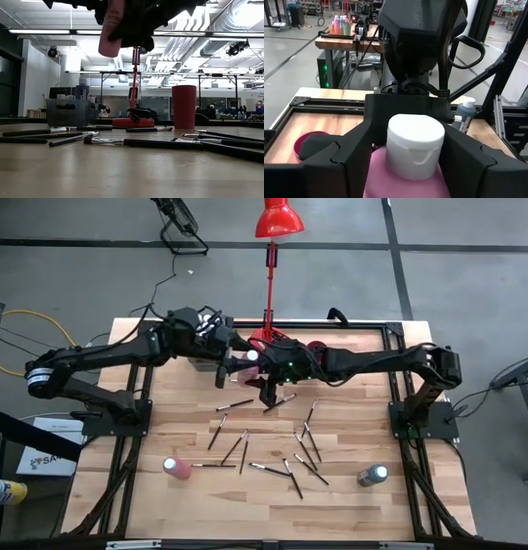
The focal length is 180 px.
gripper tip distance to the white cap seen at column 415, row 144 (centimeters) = 3
